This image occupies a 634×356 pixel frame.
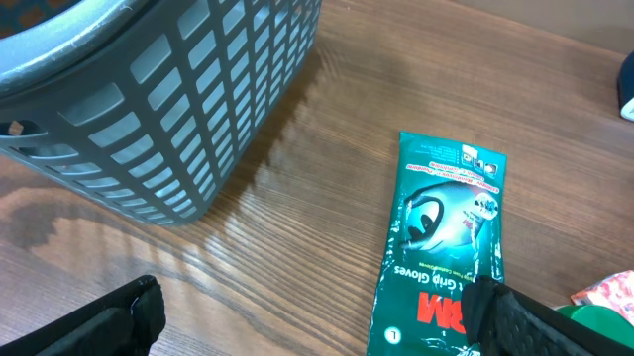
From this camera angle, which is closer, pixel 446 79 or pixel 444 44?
pixel 446 79

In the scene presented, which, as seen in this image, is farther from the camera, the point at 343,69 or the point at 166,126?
the point at 343,69

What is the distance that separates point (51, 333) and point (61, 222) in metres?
0.38

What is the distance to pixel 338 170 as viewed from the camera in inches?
16.12

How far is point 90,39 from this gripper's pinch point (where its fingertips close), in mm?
110

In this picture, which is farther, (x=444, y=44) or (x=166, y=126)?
(x=444, y=44)

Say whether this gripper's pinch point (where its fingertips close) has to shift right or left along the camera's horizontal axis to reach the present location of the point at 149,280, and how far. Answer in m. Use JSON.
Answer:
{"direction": "left", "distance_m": 0.046}

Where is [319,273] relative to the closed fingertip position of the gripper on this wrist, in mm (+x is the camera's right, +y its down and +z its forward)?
(3, 70, 256)

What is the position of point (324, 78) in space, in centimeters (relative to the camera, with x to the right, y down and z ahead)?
(1.0, -14.9, 47.8)

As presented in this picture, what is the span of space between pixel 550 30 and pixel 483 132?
288mm

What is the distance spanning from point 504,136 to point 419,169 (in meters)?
0.16

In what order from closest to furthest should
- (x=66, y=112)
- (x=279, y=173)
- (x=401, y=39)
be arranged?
(x=66, y=112)
(x=279, y=173)
(x=401, y=39)

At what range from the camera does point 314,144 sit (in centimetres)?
42.4

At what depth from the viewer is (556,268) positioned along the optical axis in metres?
0.37

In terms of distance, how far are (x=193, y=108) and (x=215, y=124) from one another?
0.141ft

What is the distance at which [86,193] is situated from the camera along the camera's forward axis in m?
0.23

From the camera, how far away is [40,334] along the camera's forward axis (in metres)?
0.06

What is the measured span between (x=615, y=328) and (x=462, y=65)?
1.289 feet

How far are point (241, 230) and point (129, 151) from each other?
0.650 ft

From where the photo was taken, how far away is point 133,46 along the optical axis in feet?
0.47

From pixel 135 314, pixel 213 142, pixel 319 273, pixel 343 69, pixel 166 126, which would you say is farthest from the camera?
pixel 343 69

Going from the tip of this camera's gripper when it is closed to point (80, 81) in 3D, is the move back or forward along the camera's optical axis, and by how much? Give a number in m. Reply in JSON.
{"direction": "forward", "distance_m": 0.035}

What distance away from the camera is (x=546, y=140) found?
0.45 meters

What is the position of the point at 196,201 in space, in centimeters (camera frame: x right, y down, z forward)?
(-11.6, 2.2, 30.8)

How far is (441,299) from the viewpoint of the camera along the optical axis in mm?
328

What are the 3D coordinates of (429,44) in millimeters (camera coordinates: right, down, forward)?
(185, -223, 529)

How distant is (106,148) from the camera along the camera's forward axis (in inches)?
6.72
